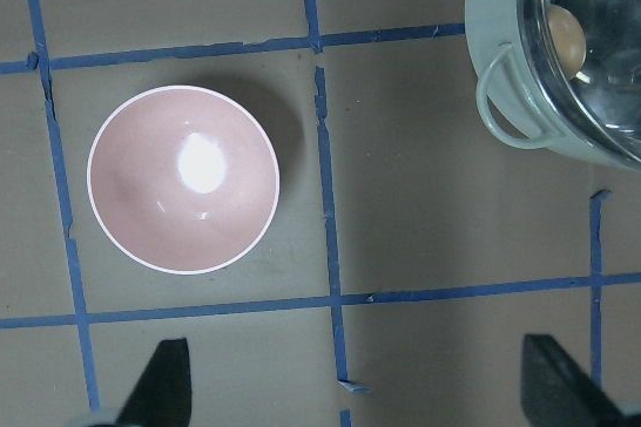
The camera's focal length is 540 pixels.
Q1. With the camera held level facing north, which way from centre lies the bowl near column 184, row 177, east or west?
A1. west

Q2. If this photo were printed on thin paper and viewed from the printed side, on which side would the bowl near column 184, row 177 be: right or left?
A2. left

